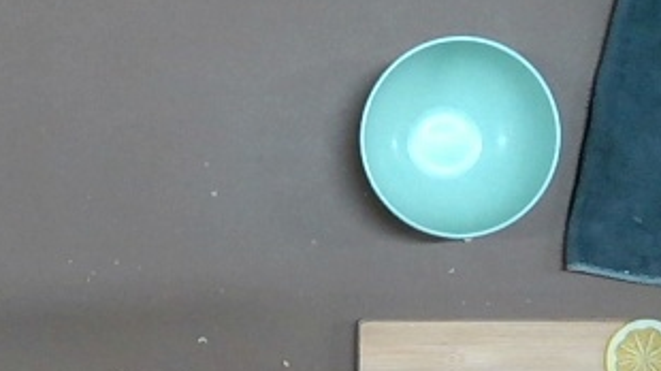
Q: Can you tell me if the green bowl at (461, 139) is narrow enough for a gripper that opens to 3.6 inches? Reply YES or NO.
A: NO.
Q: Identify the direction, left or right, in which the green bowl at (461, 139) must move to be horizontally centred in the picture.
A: Left.
